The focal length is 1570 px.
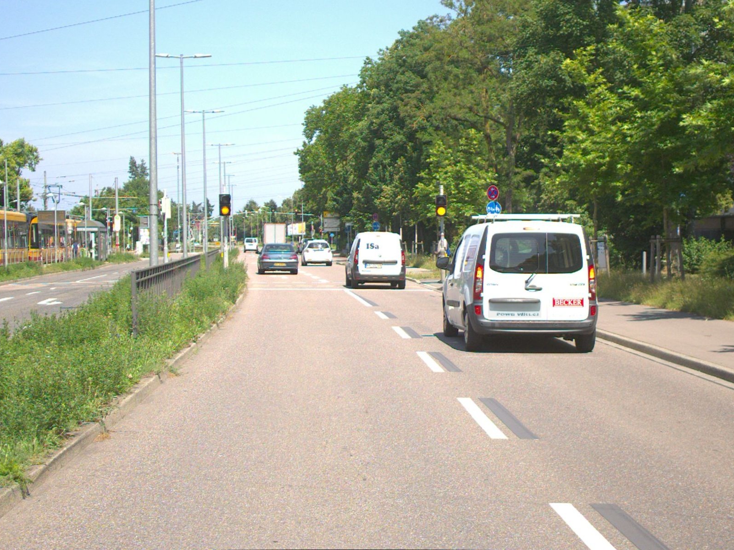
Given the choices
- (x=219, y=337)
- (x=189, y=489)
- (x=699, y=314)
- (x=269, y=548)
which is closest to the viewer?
(x=269, y=548)

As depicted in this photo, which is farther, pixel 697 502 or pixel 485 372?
pixel 485 372

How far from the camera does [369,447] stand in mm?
11640

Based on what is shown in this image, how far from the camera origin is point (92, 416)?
464 inches

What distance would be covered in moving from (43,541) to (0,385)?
14.4 feet

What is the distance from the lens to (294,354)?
20370 mm

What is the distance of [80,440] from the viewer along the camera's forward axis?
11.0 meters

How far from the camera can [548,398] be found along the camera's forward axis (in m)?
15.3

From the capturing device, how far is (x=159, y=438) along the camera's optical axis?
11981 millimetres

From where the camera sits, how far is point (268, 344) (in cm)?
2235

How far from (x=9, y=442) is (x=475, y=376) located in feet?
28.8

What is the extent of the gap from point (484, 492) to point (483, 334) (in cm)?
1127

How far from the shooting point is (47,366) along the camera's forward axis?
41.5 ft

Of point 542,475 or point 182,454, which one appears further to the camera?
point 182,454

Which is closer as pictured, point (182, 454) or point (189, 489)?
point (189, 489)

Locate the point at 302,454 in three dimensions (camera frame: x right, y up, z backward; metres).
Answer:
(-0.46, -1.28, -11.23)

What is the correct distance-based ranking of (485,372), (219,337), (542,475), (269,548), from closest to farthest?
(269,548) → (542,475) → (485,372) → (219,337)

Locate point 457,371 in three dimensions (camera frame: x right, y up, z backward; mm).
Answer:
(1040, -1101, -18179)

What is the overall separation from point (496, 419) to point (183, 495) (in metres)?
4.69

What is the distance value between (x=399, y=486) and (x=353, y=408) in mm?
4329

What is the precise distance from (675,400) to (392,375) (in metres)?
3.50

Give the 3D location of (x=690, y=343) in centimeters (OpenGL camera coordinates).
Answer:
(441, -93, -2151)

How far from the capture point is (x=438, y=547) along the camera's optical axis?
794 centimetres
